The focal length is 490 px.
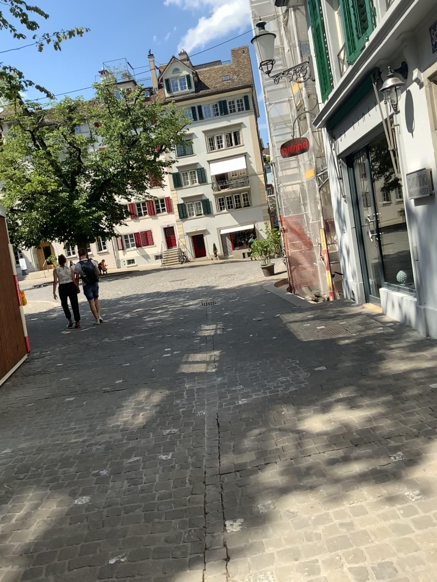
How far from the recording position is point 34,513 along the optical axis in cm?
287

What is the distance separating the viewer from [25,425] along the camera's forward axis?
4.41 metres

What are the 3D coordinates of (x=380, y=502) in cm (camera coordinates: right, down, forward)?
(79, 105, 238)

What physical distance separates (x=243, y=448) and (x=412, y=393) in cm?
135

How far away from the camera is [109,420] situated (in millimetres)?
4262

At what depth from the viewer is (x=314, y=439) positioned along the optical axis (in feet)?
10.7

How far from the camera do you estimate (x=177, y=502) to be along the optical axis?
277 centimetres

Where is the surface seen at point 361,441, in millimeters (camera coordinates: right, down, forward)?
(900, 960, 3074)

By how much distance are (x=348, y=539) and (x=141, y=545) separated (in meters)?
1.01

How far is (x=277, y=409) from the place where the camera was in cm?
393

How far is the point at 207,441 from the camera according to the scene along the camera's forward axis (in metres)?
3.58

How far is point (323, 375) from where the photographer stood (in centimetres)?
455

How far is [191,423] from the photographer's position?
3984mm

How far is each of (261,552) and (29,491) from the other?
173 centimetres

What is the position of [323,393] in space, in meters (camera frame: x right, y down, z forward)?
(0.87, 0.87, 4.08)

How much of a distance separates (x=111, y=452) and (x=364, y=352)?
8.97ft
